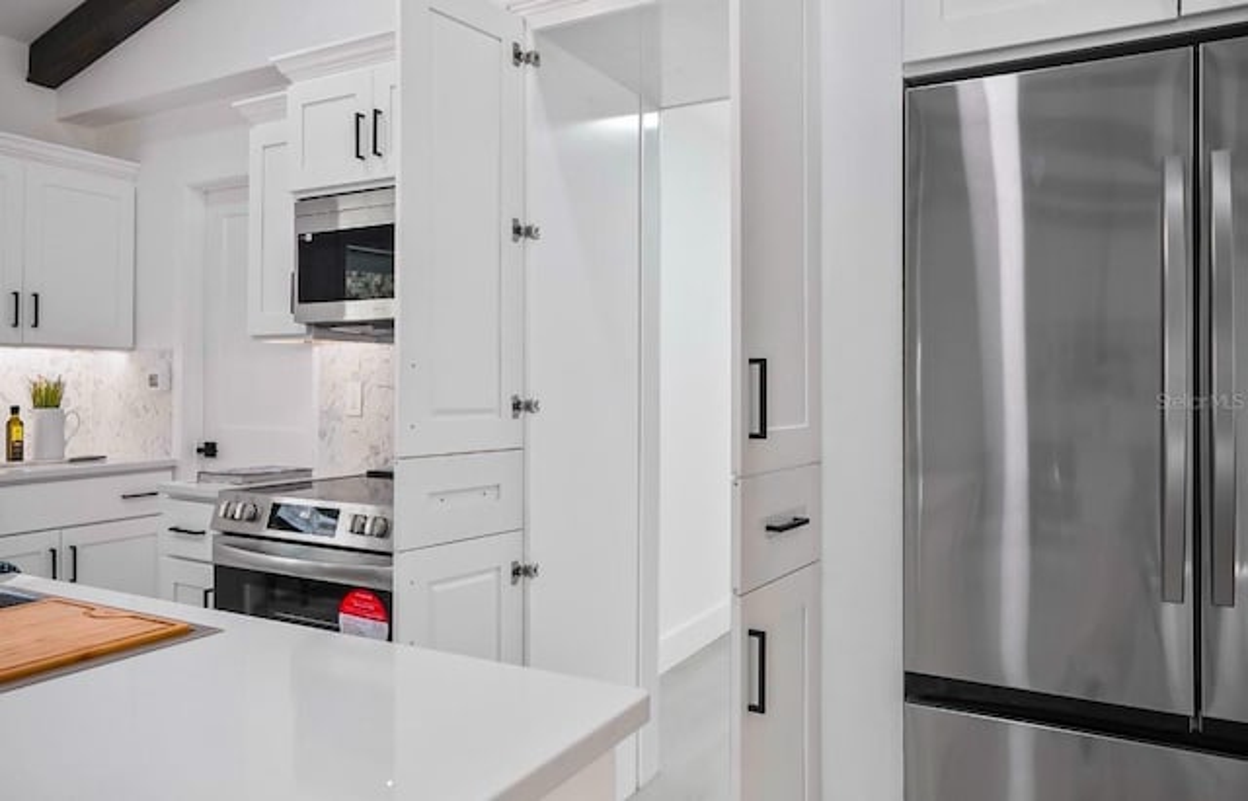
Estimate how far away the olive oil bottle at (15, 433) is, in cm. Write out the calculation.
Edge pixels: (15, 404), (15, 462)
Actual size ≈ 26.7 cm
Size in the image = 462 - 404 = 58 px
Focal length ≈ 900 px
Distance from the camera = focal length · actual size / size in the image = 900 · 26.7 / 58 = 414.3 cm
